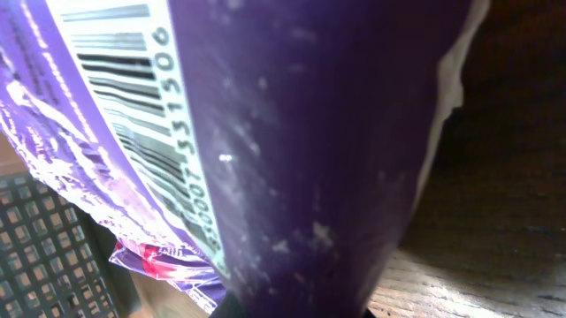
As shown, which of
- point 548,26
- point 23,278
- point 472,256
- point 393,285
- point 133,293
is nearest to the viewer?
point 548,26

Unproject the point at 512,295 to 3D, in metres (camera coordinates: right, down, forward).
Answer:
(0.055, 0.033, 0.068)

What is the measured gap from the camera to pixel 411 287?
0.291 ft

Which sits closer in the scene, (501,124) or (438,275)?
(501,124)

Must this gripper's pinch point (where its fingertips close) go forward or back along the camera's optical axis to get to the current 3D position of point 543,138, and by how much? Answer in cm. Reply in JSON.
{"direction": "back", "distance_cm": 4.0}

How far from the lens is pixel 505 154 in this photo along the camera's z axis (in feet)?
0.20

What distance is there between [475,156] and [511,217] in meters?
0.01

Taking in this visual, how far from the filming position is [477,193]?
6.7 centimetres

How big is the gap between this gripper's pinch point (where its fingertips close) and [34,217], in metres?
0.58

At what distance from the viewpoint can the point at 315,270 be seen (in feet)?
0.20

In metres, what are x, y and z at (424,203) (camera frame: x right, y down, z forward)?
(0.039, 0.012, 0.077)

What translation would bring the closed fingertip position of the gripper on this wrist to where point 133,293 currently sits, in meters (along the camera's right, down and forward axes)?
(-0.303, 0.247, 0.495)

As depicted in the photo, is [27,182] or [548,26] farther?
[27,182]

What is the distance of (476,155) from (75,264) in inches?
25.60

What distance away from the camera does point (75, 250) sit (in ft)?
1.71

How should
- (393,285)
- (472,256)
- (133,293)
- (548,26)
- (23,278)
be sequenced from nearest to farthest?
(548,26), (472,256), (393,285), (23,278), (133,293)

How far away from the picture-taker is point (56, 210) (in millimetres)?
507

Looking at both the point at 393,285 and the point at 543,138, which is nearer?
the point at 543,138

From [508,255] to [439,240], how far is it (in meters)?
0.01

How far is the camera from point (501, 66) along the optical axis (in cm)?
5.7

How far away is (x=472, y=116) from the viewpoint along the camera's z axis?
6.3 cm

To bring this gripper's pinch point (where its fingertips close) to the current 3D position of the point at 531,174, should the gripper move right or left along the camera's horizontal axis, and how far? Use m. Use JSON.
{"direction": "right", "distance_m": 0.051}

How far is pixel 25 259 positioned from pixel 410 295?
615mm

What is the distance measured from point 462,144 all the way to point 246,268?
5.8 centimetres

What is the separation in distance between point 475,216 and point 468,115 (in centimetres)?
2.5

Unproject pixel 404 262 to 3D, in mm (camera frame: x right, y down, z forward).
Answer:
(38, 32, 87)

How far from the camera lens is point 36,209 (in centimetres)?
48.9
